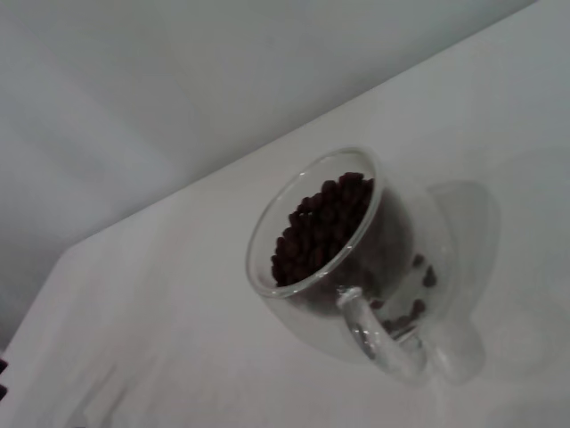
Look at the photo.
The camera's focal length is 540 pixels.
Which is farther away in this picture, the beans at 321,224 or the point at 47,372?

point at 47,372

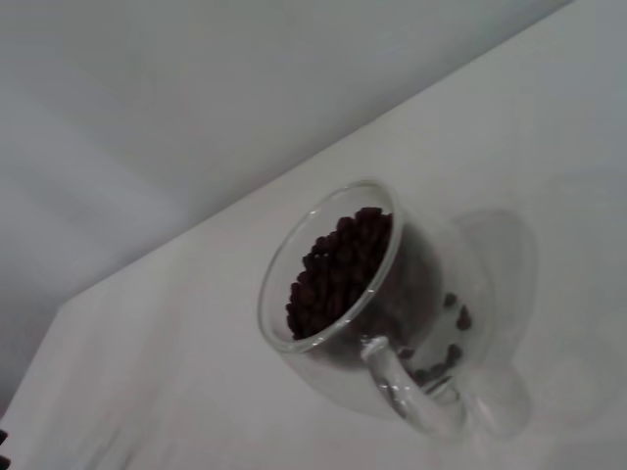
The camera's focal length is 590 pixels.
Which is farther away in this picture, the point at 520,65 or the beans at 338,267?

point at 520,65

